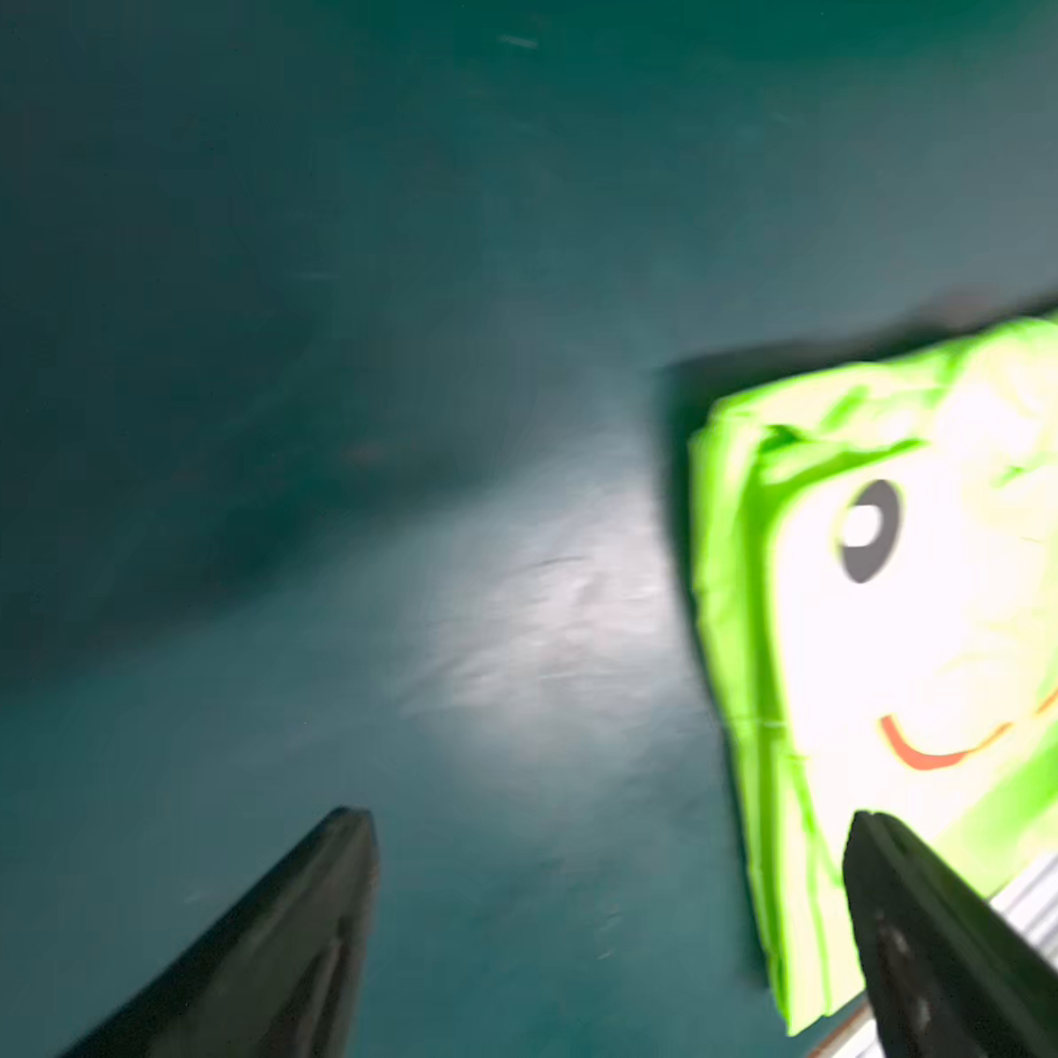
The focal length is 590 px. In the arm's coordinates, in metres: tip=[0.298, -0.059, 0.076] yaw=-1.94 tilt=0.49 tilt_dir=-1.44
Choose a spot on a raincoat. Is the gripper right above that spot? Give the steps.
Raincoat: at (967, 587)
Spot straight below the gripper: (507, 666)
Offset right in the image ≈ 0.144 m
Offset up in the image ≈ 0.005 m
Image right, in the arm's axes = (cos(yaw), sin(yaw)) = (cos(-1.94), sin(-1.94)) = (-0.361, -0.933)
Image up, in the arm's axes = (-sin(yaw), cos(yaw)) = (0.933, -0.361)
Move = offset right * image right + offset up * image up = 0.144 * (-0.361, -0.933) + 0.005 * (0.933, -0.361) = (-0.047, -0.136) m
Goal = tip + move = (0.298, -0.059) + (-0.047, -0.136) = (0.251, -0.195) m
Length of the move = sqrt((-0.047)^2 + (-0.136)^2) = 0.144 m
Lined up (within 0.02 m)? 0.144 >= 0.02, so no
